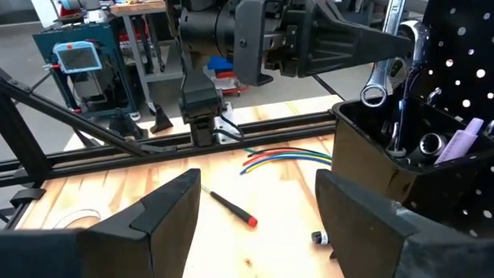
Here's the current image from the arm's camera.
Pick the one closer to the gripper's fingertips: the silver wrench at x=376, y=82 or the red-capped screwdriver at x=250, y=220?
silver wrench
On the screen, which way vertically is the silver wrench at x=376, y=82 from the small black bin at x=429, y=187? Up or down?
up
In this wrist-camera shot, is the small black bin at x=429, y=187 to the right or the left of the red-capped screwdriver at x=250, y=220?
right
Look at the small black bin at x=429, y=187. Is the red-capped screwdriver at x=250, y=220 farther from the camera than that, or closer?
farther
